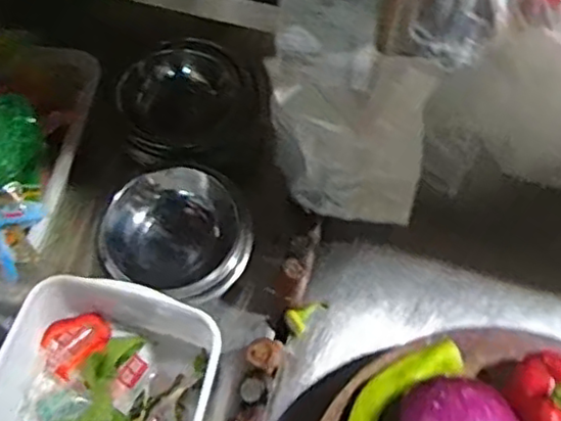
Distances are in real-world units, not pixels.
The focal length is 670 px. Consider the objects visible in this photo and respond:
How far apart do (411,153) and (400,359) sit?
204 millimetres

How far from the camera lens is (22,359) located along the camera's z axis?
2.389 feet

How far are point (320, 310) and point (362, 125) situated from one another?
0.788ft

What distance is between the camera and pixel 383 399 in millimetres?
655

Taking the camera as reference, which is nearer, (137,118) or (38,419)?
(38,419)

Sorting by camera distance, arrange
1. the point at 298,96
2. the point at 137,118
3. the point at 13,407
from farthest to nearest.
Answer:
the point at 137,118 > the point at 13,407 > the point at 298,96

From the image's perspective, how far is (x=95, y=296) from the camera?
74.0 centimetres

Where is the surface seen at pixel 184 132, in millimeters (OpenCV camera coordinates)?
(-125, -102, 852)

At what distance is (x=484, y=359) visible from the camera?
0.70m

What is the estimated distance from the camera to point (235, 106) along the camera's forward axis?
33.33 inches

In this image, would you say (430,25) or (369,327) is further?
(430,25)

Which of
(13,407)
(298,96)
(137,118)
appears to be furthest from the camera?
(137,118)

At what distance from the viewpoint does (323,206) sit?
2.415 ft

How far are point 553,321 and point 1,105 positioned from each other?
27.30 inches

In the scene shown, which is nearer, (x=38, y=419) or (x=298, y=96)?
(x=298, y=96)

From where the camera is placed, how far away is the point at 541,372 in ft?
2.05

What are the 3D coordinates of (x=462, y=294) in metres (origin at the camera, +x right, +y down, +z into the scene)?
(0.210, 0.096, 0.804)

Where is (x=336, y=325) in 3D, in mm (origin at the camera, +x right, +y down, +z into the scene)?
(63, 130, 779)

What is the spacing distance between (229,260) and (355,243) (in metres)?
0.17

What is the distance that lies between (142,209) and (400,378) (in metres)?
0.34

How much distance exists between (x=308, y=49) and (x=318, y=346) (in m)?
0.37

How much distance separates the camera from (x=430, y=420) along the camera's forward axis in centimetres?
59.2

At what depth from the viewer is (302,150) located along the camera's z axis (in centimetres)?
69.5
